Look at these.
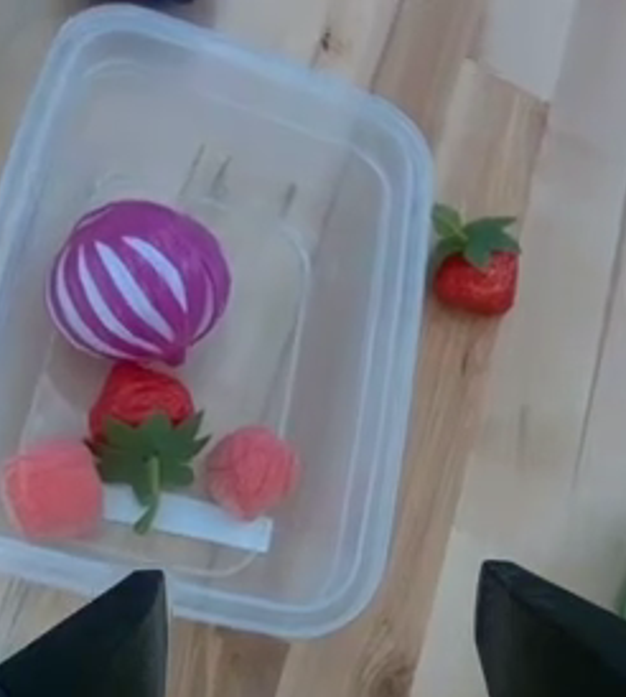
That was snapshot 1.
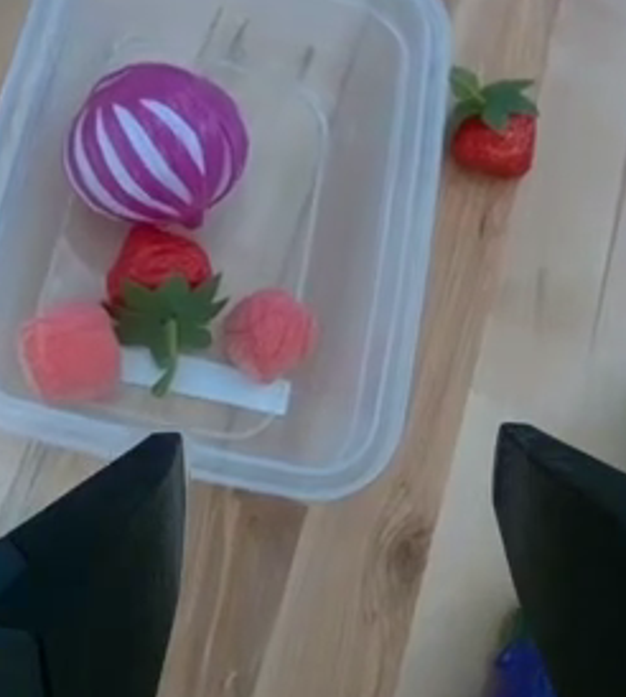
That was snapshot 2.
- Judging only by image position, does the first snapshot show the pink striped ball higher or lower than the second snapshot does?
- lower
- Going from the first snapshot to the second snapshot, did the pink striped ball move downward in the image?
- no
